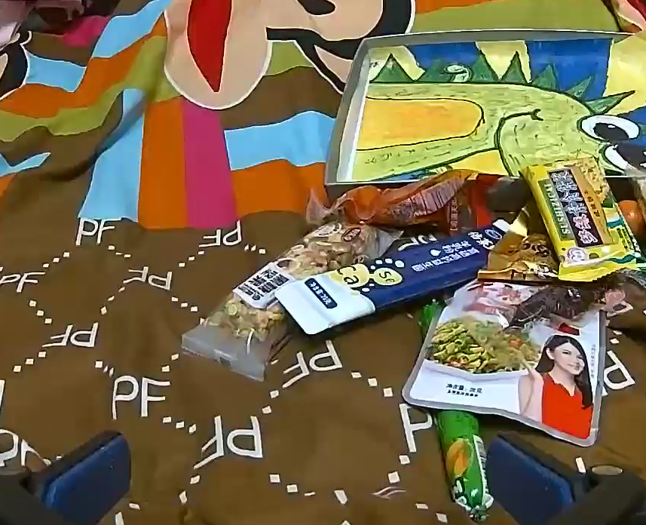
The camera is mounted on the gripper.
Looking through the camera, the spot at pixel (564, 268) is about 0.30 m away.
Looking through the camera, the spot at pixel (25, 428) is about 0.25 m away.
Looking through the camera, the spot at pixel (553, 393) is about 0.24 m away.
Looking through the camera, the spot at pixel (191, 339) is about 0.31 m away.
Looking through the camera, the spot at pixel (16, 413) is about 0.25 m away.
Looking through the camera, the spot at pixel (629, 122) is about 0.45 m away.
